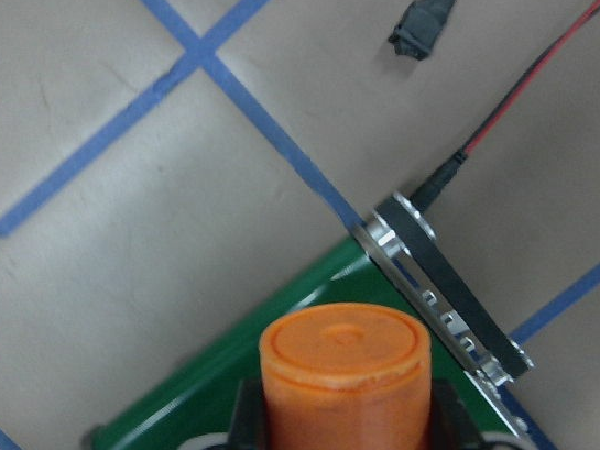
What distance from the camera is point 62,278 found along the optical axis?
28.4cm

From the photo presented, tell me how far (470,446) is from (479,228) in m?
0.184

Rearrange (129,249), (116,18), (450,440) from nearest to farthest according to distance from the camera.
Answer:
(450,440) → (116,18) → (129,249)

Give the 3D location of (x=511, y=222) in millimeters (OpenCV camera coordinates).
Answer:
(117, -1, 283)

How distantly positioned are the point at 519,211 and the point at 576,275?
52mm

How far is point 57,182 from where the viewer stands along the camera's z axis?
27.4 centimetres

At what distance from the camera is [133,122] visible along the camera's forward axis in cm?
26.9

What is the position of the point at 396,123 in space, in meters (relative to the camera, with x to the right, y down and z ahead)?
(0.052, -0.054, 0.272)

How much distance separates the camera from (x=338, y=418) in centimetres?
12.3

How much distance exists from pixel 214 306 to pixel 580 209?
211 millimetres

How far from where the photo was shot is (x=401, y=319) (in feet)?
0.483

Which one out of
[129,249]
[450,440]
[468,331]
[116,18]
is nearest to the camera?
[450,440]

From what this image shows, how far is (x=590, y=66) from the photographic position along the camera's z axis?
0.882ft

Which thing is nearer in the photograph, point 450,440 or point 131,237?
point 450,440

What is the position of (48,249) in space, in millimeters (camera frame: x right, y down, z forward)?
(-137, 13, 280)

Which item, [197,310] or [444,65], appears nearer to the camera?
[444,65]

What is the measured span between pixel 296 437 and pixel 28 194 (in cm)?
21.8

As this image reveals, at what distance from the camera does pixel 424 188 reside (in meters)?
0.273

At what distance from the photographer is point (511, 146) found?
27.5cm

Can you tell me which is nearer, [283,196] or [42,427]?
[283,196]

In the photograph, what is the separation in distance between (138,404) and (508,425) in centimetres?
16.5

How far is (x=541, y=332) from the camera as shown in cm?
29.5

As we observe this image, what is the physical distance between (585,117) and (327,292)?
0.177m
